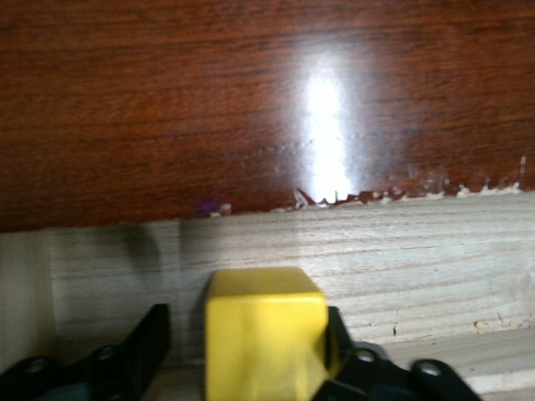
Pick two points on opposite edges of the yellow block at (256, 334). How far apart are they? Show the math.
Real span ~ 4.8 cm
Edges: (206, 334), (324, 334)
Apparent span = 324 - 206 = 118 px
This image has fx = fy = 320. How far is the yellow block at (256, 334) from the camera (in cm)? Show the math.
Depth = focal length * real span / apparent span = 320 * 4.8 / 118 = 13.0 cm
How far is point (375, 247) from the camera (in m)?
0.188
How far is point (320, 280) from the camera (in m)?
0.184
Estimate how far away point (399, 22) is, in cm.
9.7
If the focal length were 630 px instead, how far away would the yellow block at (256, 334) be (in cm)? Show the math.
Depth = focal length * real span / apparent span = 630 * 4.8 / 118 = 25.6 cm
